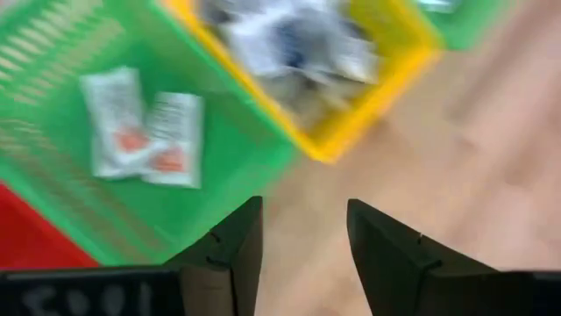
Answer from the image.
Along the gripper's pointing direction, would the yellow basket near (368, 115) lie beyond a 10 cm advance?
No
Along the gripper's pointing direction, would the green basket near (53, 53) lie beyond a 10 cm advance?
No
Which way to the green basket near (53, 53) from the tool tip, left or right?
Easy: left.
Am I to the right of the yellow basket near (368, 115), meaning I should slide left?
No
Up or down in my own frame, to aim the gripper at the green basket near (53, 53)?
For pointing at the green basket near (53, 53), the required vertical shift in the end effector's frame is up.
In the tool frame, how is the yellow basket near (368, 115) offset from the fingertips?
It's 4.2 cm to the right, 2.2 cm up and 7.7 cm forward in the gripper's frame.
